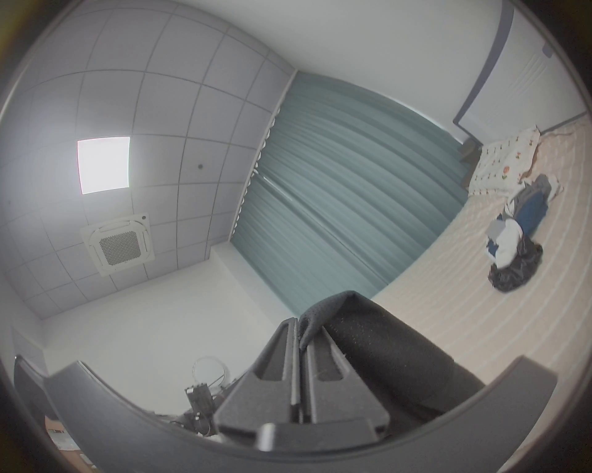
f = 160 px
- Distance of the spot at x=362, y=271 from camera < 3 m? (yes/no)
- Yes
- Could you check which is nearer to the camera, the spot at x=177, y=303 or the spot at x=335, y=166?
- The spot at x=335, y=166
- Find the depth of the spot at x=263, y=220. Give it in m.
- 2.63 m
- Please report the distance between the lens and the spot at x=221, y=266. Give it in m.
- 2.92 m
- So how far is the spot at x=177, y=303 from the spot at x=263, y=220 in m?
- 2.08 m
